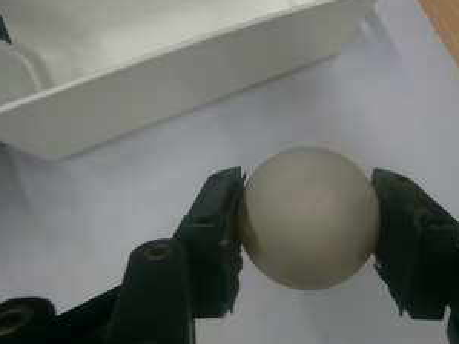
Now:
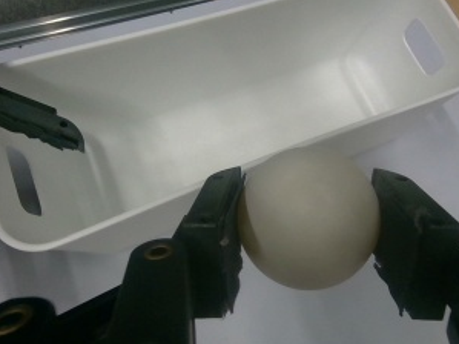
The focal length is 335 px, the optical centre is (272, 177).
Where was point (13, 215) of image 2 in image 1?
out of view
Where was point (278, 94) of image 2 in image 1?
[221, 13]
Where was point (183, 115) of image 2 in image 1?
[125, 32]
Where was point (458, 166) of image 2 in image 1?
[396, 83]
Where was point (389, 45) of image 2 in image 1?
out of view
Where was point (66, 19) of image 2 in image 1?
out of view
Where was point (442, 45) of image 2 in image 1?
out of view
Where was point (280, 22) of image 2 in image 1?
out of view
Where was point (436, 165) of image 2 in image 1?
[376, 81]
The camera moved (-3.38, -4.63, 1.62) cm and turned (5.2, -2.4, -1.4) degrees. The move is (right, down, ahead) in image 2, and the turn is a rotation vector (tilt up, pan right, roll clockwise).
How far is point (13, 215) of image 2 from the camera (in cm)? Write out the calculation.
In image 1: out of view, so can't triangulate
Depth by eye: about 15.5 cm
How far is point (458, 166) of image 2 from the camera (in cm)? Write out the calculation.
In image 1: (396, 83)
Lens distortion: small
Without the rotation = (396, 83) rotated by (-5.2, 2.4, 1.4) degrees = (411, 117)
Parallax in y = 117 - 166 = -49 px
Pixels from centre = 117 - 177 = -60 px
Depth = (focal length * move down - pixels from centre * move ahead) / parallax = (335 * (-4.63) - (-60) * 1.62) / (-49) = (-1551.05 - (-97.2)) / (-49) = -1453.85 / (-49) = 29.7 cm
